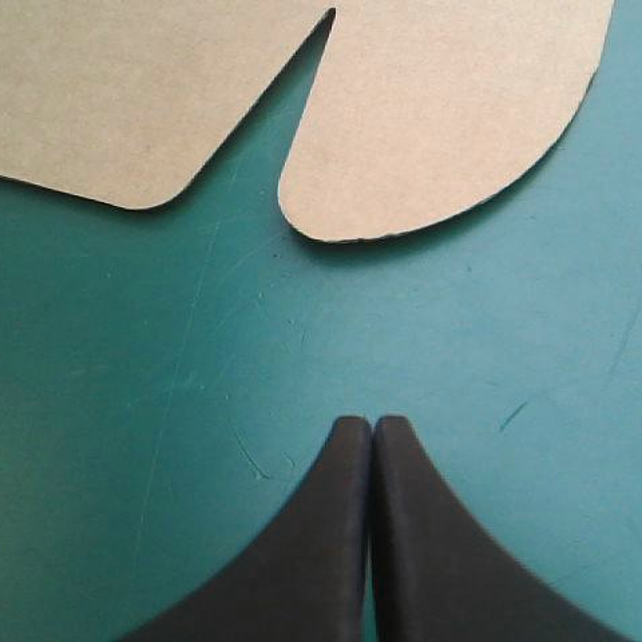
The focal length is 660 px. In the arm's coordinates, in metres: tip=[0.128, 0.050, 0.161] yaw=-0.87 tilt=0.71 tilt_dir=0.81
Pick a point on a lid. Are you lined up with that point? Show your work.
Lid: at (447, 119)
Spot straight below the gripper: (389, 488)
Offset right in the picture ≈ 0.020 m
Offset up in the picture ≈ 0.126 m
Picture right, in the arm's axes = (cos(yaw), sin(yaw)) = (cos(-0.87), sin(-0.87)) = (0.645, -0.764)
Picture up, in the arm's axes = (-sin(yaw), cos(yaw)) = (0.764, 0.645)
Move = offset right * picture right + offset up * picture up = 0.020 * (0.645, -0.764) + 0.126 * (0.764, 0.645) = (0.109, 0.066) m
Goal = tip + move = (0.128, 0.050) + (0.109, 0.066) = (0.237, 0.116) m
Distance to move = sqrt(0.109^2 + 0.066^2) = 0.127 m
Lined up (within 0.02 m)? 0.127 >= 0.02, so no
